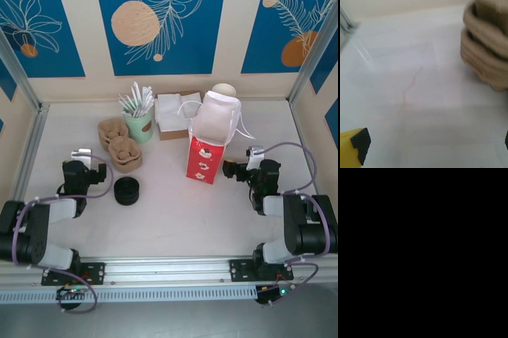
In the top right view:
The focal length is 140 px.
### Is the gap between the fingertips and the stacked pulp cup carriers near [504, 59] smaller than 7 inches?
yes

